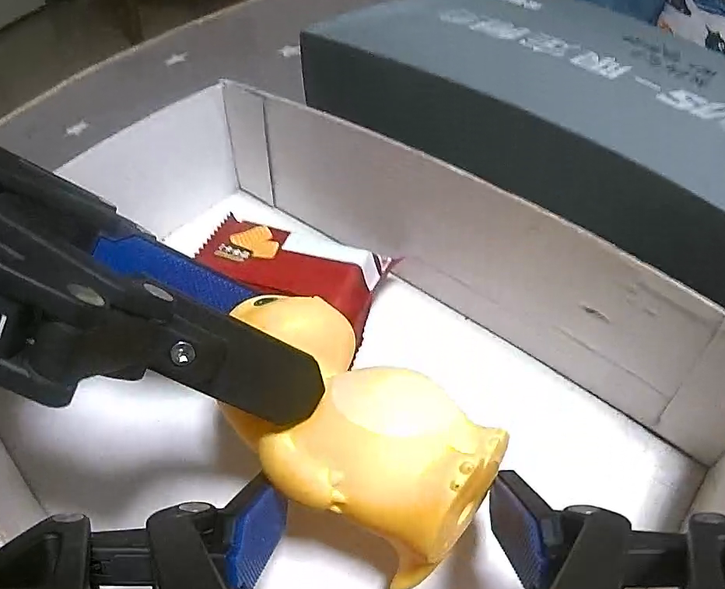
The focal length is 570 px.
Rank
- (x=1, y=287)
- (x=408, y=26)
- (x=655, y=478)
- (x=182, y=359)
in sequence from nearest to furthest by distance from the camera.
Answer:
(x=1, y=287) → (x=182, y=359) → (x=655, y=478) → (x=408, y=26)

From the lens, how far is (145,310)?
10.1 centimetres

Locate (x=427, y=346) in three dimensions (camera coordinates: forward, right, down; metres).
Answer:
(0.225, 0.025, 0.020)

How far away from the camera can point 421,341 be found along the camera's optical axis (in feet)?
0.744

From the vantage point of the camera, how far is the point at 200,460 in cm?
19.4

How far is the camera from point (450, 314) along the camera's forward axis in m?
0.236

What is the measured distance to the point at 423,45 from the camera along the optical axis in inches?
10.91

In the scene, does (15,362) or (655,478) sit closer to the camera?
(15,362)

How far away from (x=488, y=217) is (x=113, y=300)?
0.451 feet

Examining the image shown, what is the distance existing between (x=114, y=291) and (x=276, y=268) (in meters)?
0.127

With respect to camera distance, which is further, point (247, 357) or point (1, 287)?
point (247, 357)

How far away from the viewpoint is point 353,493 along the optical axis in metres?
0.125

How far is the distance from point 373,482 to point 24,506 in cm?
11.9

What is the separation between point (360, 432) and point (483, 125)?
0.165 m

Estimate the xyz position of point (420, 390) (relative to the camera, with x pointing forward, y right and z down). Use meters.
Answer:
(0.136, 0.014, 0.023)

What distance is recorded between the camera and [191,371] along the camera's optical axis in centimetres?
11.3

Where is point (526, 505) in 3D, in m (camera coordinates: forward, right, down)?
(0.109, 0.033, 0.042)

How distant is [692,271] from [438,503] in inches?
5.66

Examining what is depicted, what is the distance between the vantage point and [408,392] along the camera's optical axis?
0.444 ft

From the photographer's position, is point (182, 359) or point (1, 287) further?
point (182, 359)

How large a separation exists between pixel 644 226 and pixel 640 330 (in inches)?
2.10

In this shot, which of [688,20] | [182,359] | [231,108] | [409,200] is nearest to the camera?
[182,359]

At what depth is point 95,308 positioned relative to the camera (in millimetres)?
88
